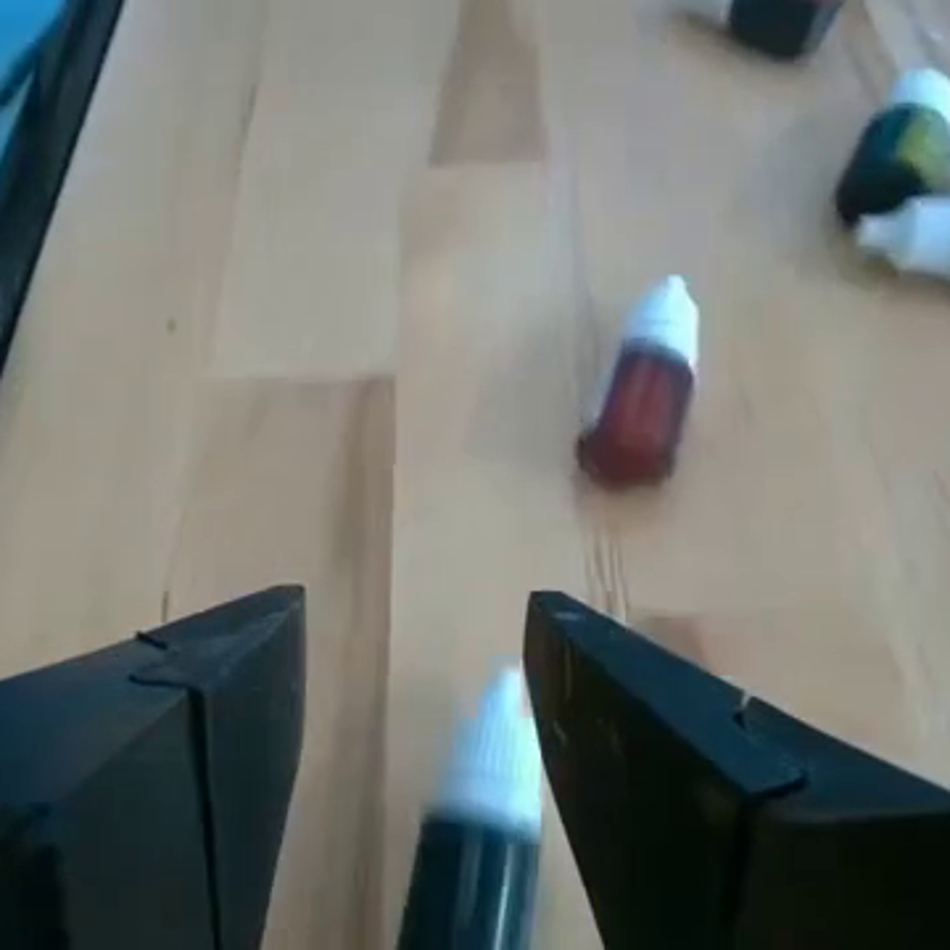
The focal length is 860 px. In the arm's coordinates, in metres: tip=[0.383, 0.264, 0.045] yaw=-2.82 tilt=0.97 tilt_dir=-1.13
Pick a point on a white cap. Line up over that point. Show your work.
White cap: at (492, 782)
Going straight down, the gripper lands at: (458, 735)
Error right in the picture ~ 0.005 m
Error up in the picture ~ -0.009 m
Picture right, in the arm's axes = (cos(yaw), sin(yaw)) = (cos(-2.82), sin(-2.82)) = (-0.949, -0.316)
Picture up, in the arm's axes = (-sin(yaw), cos(yaw)) = (0.316, -0.949)
Move = error right * picture right + error up * picture up = 0.005 * (-0.949, -0.316) + (-0.009) * (0.316, -0.949) = (-0.008, 0.007) m
Target = tip + move = (0.383, 0.264) + (-0.008, 0.007) = (0.375, 0.271) m
Length of the move = sqrt((-0.008)**2 + 0.007**2) = 0.011 m
Lined up before the move (within 0.02 m)? 0.011 < 0.02, so yes
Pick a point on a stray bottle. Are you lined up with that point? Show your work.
Stray bottle: at (632, 439)
Going straight down, the gripper lands at: (458, 735)
Error right in the picture ~ 0.037 m
Error up in the picture ~ 0.050 m
Picture right, in the arm's axes = (cos(yaw), sin(yaw)) = (cos(-2.82), sin(-2.82)) = (-0.949, -0.316)
Picture up, in the arm's axes = (-sin(yaw), cos(yaw)) = (0.316, -0.949)
Move = error right * picture right + error up * picture up = 0.037 * (-0.949, -0.316) + 0.050 * (0.316, -0.949) = (-0.019, -0.059) m
Target = tip + move = (0.383, 0.264) + (-0.019, -0.059) = (0.364, 0.205) m
Length of the move = sqrt((-0.019)**2 + (-0.059)**2) = 0.062 m
Lined up (within 0.02 m)? 0.062 >= 0.02, so no
